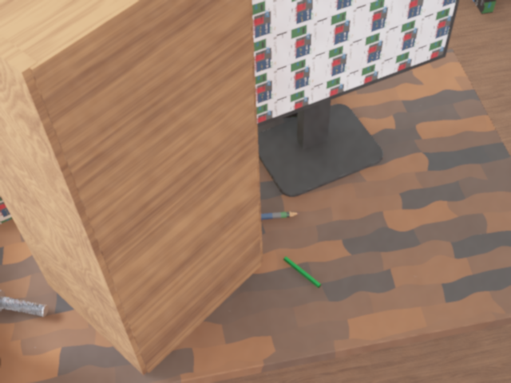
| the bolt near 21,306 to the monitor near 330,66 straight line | 0.65 m |
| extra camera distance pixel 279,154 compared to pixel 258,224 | 0.24 m |
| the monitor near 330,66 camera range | 1.20 m |
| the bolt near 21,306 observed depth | 1.15 m |
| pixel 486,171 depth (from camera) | 1.32 m |
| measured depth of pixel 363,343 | 1.12 m |
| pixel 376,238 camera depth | 1.24 m |
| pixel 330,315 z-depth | 1.15 m |
